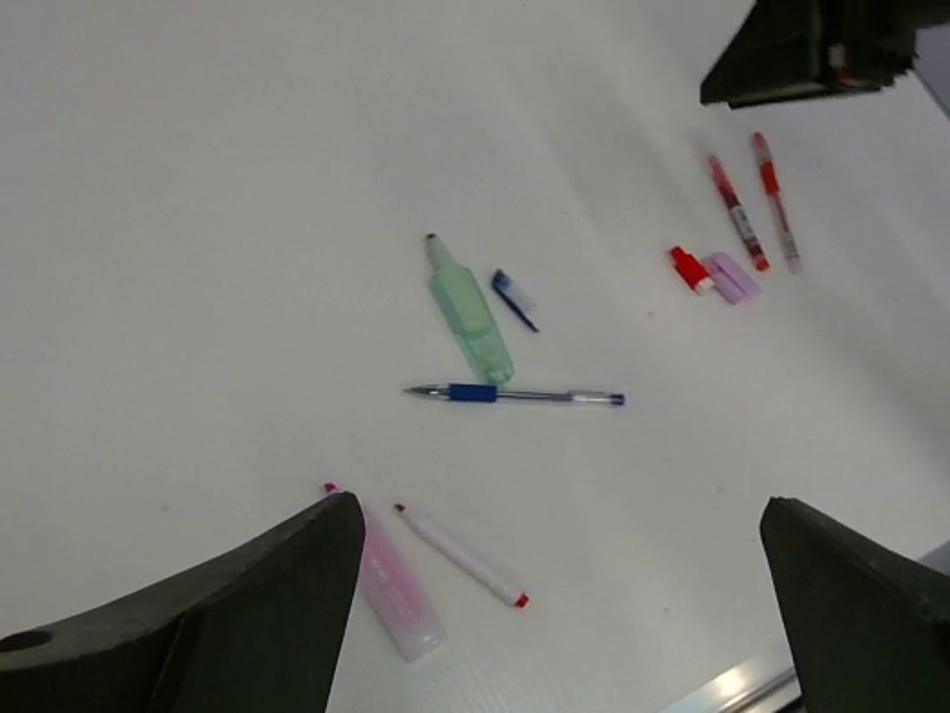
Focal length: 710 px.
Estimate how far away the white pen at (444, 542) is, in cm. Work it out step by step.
Real span ≈ 8.9 cm
Edge pixels: (395, 504), (526, 605)
Span in pixels = √((526 − 395)² + (605 − 504)²) = 165 px
Depth = focal length × real span ÷ span in pixels = 710 × 8.9 ÷ 165 = 38.3 cm
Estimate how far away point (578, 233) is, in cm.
50.9
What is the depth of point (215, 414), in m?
0.375
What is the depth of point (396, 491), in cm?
38.8
